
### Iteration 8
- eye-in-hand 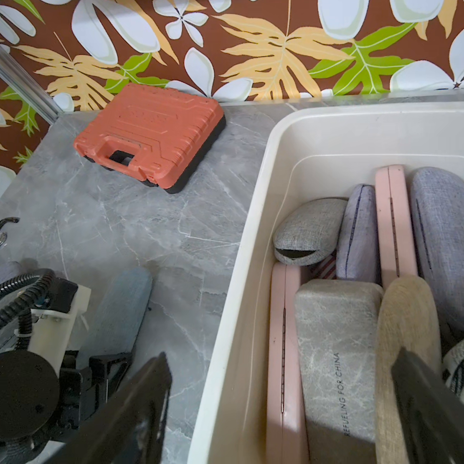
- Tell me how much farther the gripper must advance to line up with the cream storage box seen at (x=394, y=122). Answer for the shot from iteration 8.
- ~22.2 centimeters

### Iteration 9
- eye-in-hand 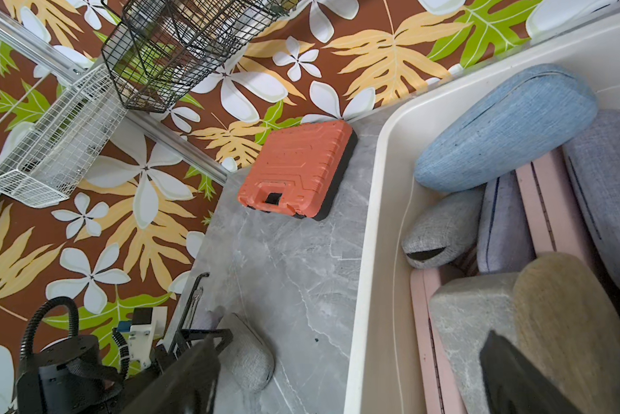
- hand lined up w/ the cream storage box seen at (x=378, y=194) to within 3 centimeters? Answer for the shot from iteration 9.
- nope
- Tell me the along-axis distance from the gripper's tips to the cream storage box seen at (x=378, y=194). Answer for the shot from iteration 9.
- ~18.0 centimeters
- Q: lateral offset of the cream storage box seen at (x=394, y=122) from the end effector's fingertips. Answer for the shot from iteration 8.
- right: 11.7 centimeters
